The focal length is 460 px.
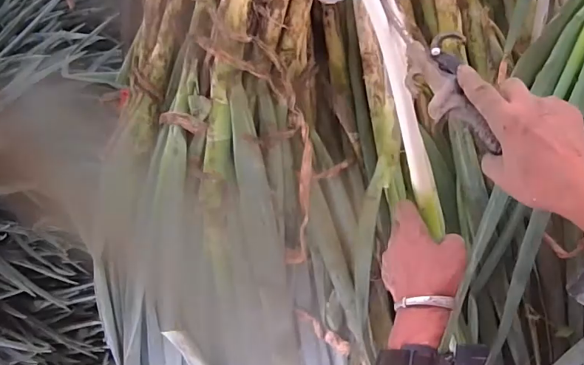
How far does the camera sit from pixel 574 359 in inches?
15.73

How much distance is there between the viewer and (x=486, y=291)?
0.50 meters

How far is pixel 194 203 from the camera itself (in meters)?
0.50

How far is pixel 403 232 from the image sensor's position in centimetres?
43.1

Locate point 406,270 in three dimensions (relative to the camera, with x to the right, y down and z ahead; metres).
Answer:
(0.107, 0.083, 0.414)

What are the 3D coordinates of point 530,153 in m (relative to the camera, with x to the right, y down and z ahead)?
(0.171, -0.022, 0.297)

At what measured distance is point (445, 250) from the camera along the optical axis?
409mm

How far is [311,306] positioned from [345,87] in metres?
0.28

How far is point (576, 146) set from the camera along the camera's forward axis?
28.8cm

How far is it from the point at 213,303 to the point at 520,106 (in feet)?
1.28

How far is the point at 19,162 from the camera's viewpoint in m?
0.82

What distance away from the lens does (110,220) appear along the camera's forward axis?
1.780ft

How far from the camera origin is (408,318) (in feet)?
1.26

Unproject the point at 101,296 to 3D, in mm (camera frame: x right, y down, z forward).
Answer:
(-257, 143, 551)
